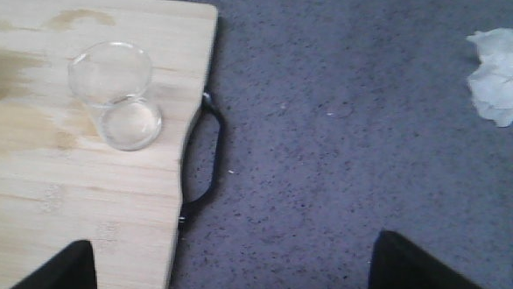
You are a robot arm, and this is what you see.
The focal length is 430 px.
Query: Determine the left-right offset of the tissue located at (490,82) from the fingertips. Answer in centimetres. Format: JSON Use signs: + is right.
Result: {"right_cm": 20.3}
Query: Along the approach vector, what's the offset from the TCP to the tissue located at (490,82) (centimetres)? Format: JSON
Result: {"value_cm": 23.7}
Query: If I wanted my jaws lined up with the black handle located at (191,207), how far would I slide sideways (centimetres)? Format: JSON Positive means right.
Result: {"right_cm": -2.9}
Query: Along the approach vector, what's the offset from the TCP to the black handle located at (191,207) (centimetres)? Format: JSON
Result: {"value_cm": 15.9}
